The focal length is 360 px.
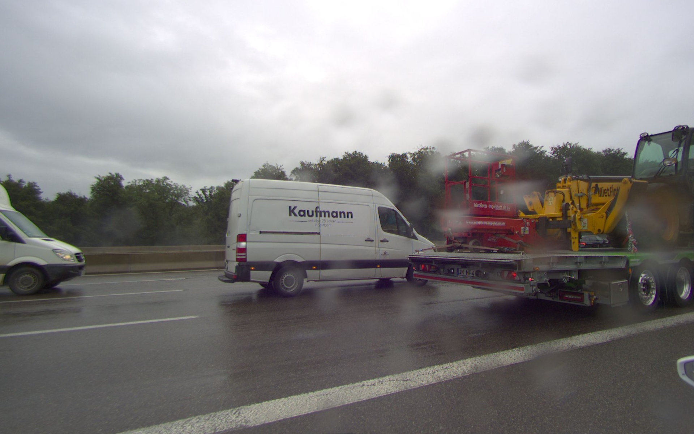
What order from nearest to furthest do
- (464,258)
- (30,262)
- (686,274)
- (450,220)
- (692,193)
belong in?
(464,258), (450,220), (686,274), (692,193), (30,262)

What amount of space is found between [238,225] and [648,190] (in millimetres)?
8189

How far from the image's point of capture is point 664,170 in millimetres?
7265

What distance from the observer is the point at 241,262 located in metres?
7.58

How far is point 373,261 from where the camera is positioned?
8.99 metres

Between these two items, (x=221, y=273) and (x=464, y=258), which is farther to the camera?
(x=221, y=273)

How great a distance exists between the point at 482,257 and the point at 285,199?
460 centimetres

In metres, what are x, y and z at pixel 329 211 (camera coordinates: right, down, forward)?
(-0.49, -0.18, 8.63)

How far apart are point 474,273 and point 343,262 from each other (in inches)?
154

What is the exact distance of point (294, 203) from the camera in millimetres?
8293

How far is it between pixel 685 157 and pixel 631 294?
4339 millimetres

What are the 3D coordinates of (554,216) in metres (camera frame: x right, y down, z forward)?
(3.67, -0.05, 6.37)

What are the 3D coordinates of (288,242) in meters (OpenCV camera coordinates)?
(-1.38, 0.51, 8.08)

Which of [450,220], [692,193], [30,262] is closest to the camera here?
[450,220]

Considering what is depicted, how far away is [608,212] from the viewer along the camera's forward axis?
679 centimetres

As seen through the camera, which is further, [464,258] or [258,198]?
[258,198]

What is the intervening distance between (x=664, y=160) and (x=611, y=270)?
2.98 meters

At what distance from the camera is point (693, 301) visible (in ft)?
23.2

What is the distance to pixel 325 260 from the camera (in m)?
8.40

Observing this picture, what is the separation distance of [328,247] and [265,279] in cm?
161

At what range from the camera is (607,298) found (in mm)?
5948

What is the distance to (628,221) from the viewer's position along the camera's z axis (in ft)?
21.8

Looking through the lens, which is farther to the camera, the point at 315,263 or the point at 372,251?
the point at 372,251
